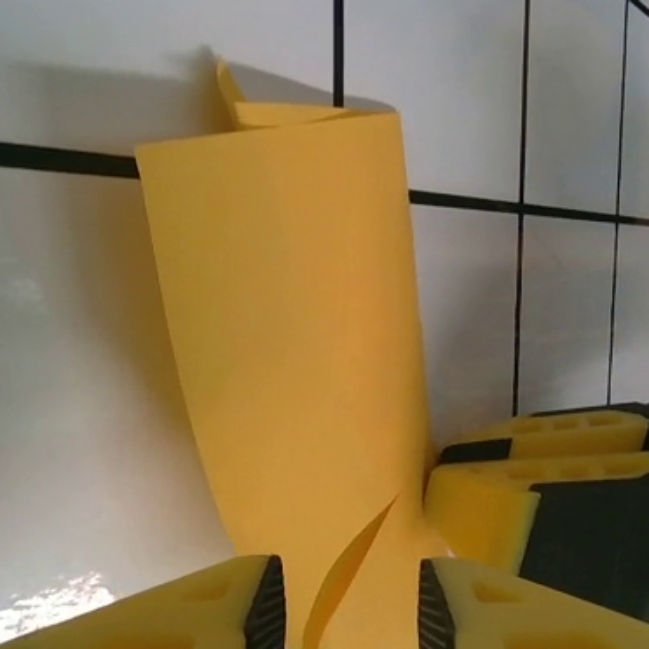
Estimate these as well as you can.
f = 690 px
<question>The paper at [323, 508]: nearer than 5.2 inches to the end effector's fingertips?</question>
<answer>yes</answer>
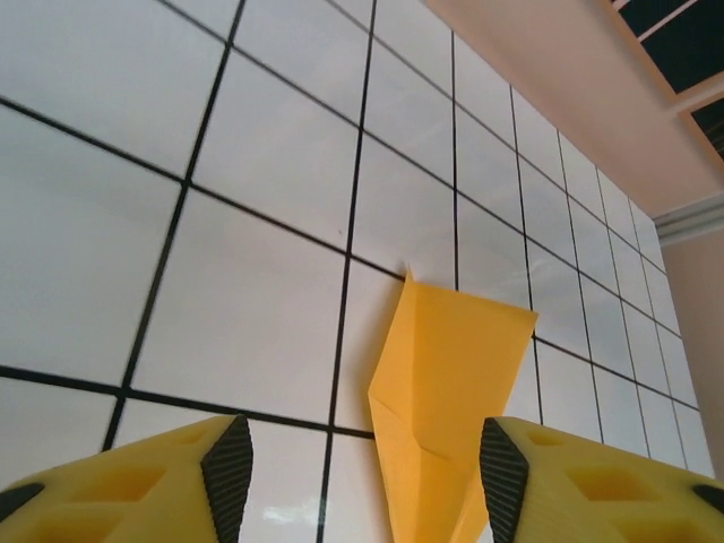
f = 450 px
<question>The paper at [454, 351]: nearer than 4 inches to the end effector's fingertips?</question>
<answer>no</answer>
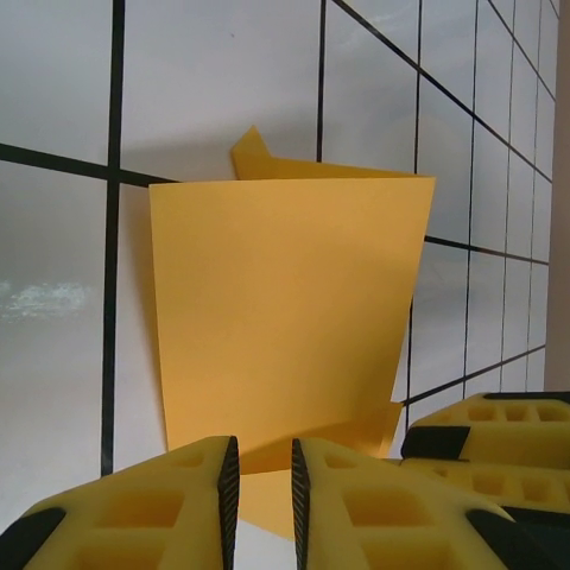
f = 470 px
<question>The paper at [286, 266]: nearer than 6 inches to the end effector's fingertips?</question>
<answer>yes</answer>
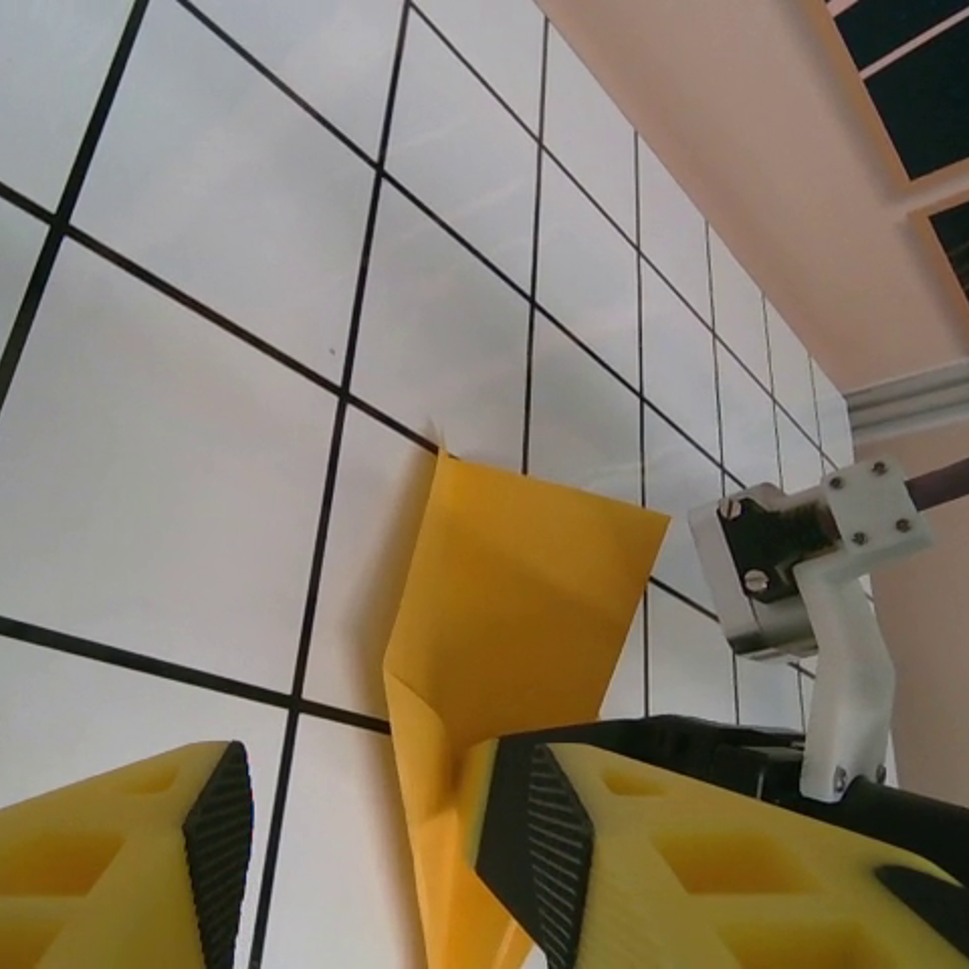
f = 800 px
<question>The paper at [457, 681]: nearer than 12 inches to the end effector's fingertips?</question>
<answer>yes</answer>
